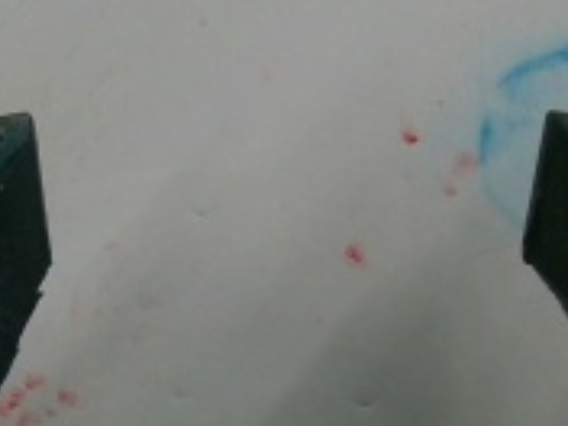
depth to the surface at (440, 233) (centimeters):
14.0
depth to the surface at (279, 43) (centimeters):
17.1
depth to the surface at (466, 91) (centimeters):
15.3
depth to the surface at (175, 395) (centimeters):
13.8
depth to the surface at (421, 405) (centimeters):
12.7
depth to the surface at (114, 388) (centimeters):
14.1
